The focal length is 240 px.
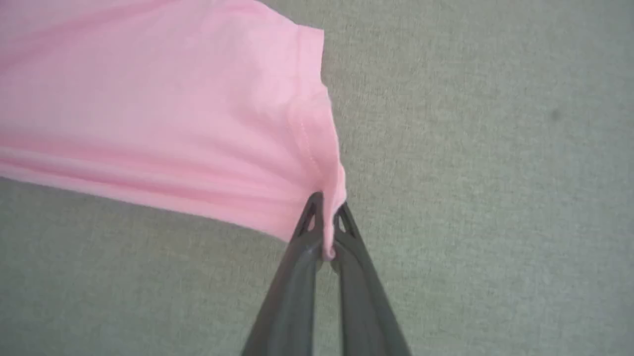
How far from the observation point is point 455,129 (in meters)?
0.165

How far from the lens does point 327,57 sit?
177 mm

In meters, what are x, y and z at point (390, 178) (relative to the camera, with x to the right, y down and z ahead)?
(0.047, 0.001, 0.158)

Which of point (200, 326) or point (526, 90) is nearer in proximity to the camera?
point (200, 326)

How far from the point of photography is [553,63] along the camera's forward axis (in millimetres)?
179

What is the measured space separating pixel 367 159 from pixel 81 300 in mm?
209

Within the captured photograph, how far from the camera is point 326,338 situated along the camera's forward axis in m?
0.144

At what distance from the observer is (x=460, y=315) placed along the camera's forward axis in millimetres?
144

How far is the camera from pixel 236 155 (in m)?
0.151

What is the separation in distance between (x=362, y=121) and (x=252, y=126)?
2.86 inches

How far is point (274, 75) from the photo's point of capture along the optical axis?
6.22 inches

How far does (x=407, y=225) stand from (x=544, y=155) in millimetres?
109

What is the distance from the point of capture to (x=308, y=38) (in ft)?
0.565

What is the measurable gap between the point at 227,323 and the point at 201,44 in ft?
0.603

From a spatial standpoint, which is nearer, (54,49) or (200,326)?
(200,326)

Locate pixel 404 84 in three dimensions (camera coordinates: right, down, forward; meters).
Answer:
(0.062, -0.066, 0.172)

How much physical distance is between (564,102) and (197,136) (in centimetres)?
25.8

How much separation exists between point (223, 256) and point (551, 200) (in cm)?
21.7

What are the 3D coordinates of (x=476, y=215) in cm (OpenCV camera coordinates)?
(10.1, 2.4, 15.5)

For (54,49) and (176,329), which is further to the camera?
(54,49)

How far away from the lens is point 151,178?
153 mm
